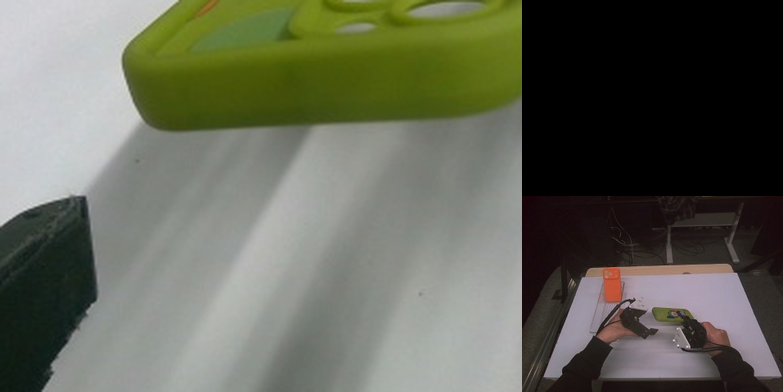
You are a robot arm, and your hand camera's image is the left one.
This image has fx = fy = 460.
So is the spot at pixel (187, 143) further from the camera than 20 in, would you say? -> No
So is the spot at pixel (417, 159) further from the camera than 13 in, would you say? -> No
So is the spot at pixel (306, 255) further from the camera than 4.2 in, would you say? -> Yes
So is the spot at pixel (360, 352) further from the camera than 14 in, would you say? -> No
So is the spot at pixel (17, 384) further from the camera than 3.4 in, would you say? -> No
So is the spot at pixel (196, 276) further from the camera than 10 in, would you say? -> No
Depth of the spot at pixel (242, 378) from the viewer? -> 6.3 in
How far off is the spot at pixel (187, 143) from the spot at pixel (242, 378)? -> 3.9 in
